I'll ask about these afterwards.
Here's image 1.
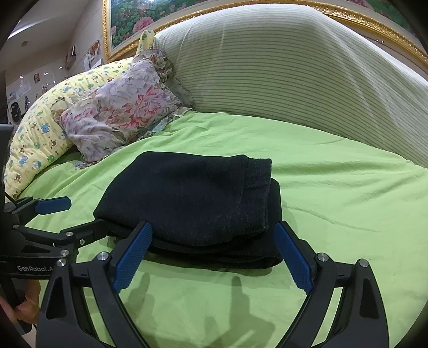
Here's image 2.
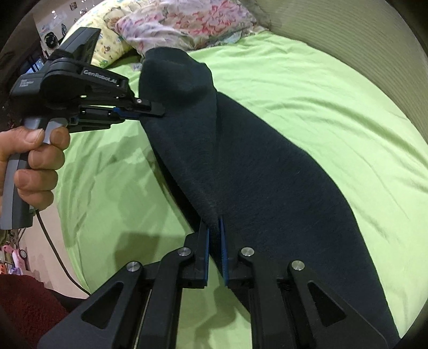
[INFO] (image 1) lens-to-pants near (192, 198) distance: 17.1 cm.
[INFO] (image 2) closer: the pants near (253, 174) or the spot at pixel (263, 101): The pants near (253, 174).
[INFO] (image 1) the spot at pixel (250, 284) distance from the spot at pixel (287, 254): 9.1 cm.
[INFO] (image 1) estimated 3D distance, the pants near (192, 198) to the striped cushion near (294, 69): 40.8 cm.
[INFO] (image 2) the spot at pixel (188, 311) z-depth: 12.0 cm.
